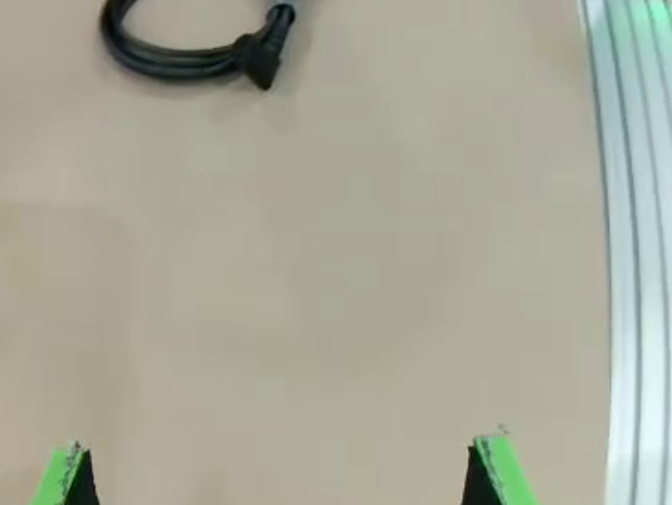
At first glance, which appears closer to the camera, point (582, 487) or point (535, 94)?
point (582, 487)

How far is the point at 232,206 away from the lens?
420 mm

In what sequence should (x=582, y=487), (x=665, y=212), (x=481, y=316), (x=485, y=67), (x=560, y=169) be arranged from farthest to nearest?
(x=665, y=212) → (x=485, y=67) → (x=560, y=169) → (x=481, y=316) → (x=582, y=487)

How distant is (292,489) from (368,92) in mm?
272

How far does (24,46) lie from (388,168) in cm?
30.7

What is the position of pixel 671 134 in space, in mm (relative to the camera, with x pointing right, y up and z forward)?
(359, 126, 644)

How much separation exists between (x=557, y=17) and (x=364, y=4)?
0.160 m

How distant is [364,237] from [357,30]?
17.6 centimetres

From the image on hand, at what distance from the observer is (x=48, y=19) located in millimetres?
491

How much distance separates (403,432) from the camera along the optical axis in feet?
1.190

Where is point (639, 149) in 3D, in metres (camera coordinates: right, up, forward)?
(0.314, 0.106, 0.633)

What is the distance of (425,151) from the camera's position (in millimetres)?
442

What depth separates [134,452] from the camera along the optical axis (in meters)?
0.351

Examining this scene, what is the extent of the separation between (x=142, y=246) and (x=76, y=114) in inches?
4.90

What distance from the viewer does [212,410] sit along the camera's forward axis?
1.194 feet

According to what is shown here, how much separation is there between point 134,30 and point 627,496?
0.545 metres

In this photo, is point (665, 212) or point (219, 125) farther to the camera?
point (665, 212)

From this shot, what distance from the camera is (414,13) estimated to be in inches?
19.63

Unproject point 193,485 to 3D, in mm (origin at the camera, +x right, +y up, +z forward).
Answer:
(-77, -129, 345)

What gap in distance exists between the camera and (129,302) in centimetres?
38.9

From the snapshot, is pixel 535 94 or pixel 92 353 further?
pixel 535 94

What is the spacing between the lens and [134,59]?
1.488ft

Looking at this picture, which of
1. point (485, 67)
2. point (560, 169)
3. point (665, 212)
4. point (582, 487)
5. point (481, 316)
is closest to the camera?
point (582, 487)
